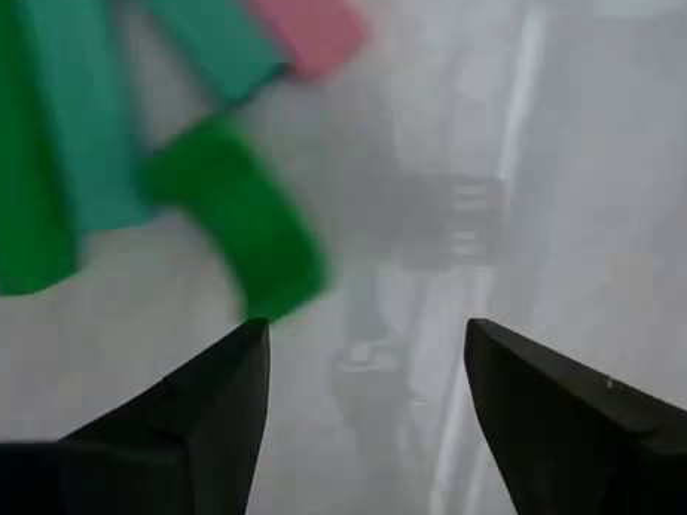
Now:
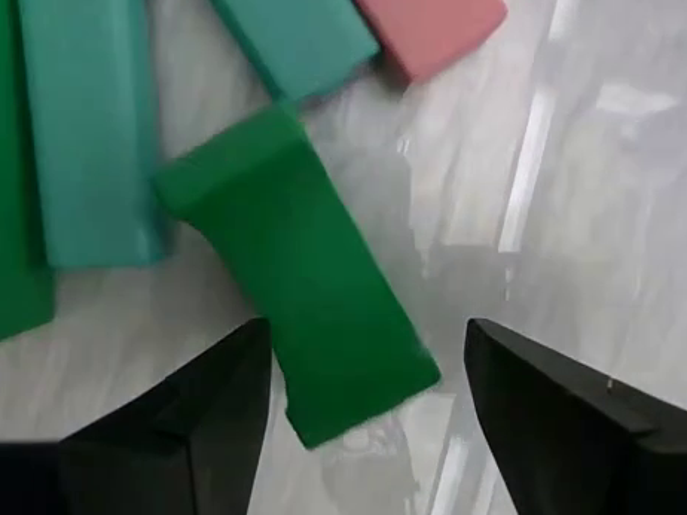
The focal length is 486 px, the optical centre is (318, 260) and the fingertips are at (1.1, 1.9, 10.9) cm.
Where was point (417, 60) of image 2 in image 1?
[314, 62]
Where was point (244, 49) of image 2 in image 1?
[190, 57]
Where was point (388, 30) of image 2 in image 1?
[290, 40]
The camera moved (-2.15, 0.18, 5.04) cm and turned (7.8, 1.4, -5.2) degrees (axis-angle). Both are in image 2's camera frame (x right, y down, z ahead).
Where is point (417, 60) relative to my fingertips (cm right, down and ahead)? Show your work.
Match in image 1: (314, 62)
Lens distortion: small
Without the rotation = (314, 62) rotated by (-7.8, -1.4, 5.2) degrees = (317, 135)
Disparity in x = 317 − 417 = -100 px
Pixels from centre = 317 − 318 = -1 px
Depth = (focal length × move right − pixels from centre × move ahead) / disparity = (486 × (-2.15) − (-1) × 5.04) / (-100) = (-1044.9 − (-5.04)) / (-100) = -1039.86 / (-100) = 10.4 cm
Right of the camera = (x − centre x) × depth / focal length = (417 − 318) × 10.4 / 486 = 2.1 cm
Down from the camera = (y − centre y) × depth / focal length = (60 − 260) × 10.4 / 486 = -4.3 cm
From the fingertips = (right, down, depth) − fingertips = (2.1, -4.3, 10.4) − (1.1, 1.9, 10.9) = (1.0, -6.2, -0.5) cm
If I closed now, would that point be between the fingertips? no
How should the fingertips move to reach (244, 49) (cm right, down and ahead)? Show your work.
Match in image 1: (190, 57)
Lens distortion: small
Without the rotation = (190, 57) rotated by (-7.8, -1.4, 5.2) degrees = (199, 119)
Disparity in y = 119 − 49 = 70 px
Pixels from centre = 119 − 260 = -141 px
Depth = (focal length × move down − pixels from centre × move ahead) / disparity = (486 × 0.18 − (-141) × 5.04) / 70 = (87.48 − (-710.64)) / 70 = 798.12 / 70 = 11.4 cm
Right of the camera = (x − centre x) × depth / focal length = (244 − 318) × 11.4 / 486 = -1.7 cm
Down from the camera = (y − centre y) × depth / focal length = (49 − 260) × 11.4 / 486 = -4.9 cm
From the fingertips = (right, down, depth) − fingertips = (-1.7, -4.9, 11.4) − (1.1, 1.9, 10.9) = (-2.8, -6.8, 0.5) cm
If I closed now, would that point be between the fingertips? no
